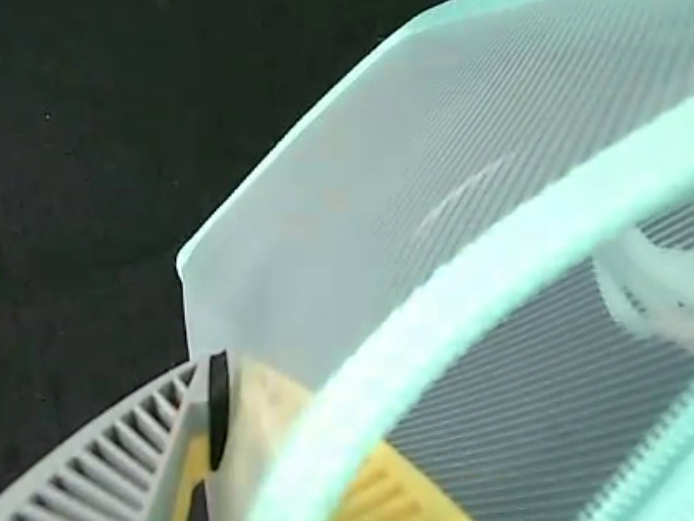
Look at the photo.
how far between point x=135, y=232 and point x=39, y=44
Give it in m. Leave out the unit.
0.071

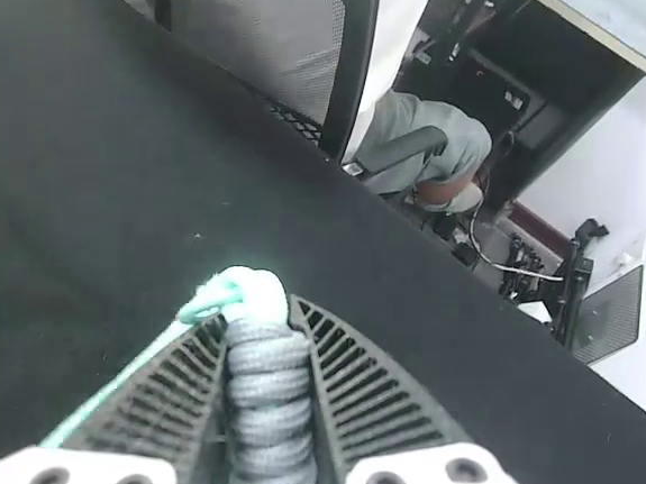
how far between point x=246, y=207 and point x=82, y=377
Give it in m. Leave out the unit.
0.203

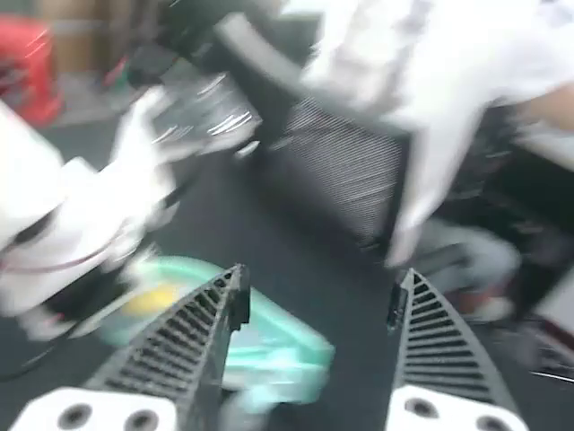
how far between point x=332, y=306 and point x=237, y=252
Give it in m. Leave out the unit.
0.136

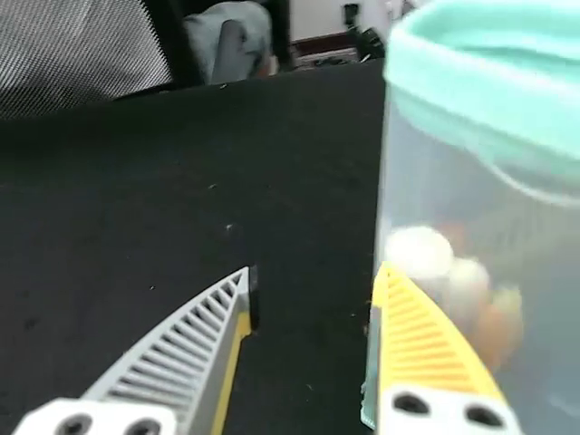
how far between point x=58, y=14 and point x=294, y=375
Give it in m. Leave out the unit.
0.441

